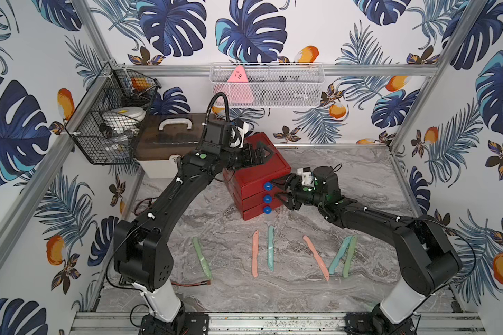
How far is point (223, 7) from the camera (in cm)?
80.7
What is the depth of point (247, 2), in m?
0.795
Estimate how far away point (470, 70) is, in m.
0.824
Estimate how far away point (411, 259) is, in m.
0.481
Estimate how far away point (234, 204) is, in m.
1.028
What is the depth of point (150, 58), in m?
0.935
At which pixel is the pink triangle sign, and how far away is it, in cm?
(239, 76), 90.1 cm
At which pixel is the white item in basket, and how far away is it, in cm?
(125, 120), 81.7 cm
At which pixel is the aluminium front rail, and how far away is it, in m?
(84, 329), 0.775 m
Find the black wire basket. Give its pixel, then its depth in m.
(107, 128), 0.840 m
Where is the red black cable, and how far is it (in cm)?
(207, 282), 84.5 cm
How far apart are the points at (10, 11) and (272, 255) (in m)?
0.941
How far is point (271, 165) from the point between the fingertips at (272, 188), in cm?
7.6
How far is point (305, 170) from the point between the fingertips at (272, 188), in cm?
12.8
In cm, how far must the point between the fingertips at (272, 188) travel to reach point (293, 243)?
22.6
